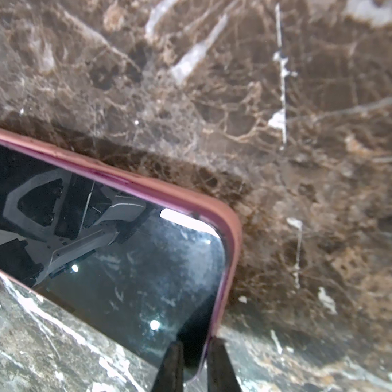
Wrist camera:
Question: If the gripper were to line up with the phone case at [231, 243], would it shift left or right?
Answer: right

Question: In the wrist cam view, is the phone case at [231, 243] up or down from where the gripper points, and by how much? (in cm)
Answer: up by 4.3 centimeters

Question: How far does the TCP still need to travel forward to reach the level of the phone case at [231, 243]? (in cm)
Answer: 0.6 centimeters

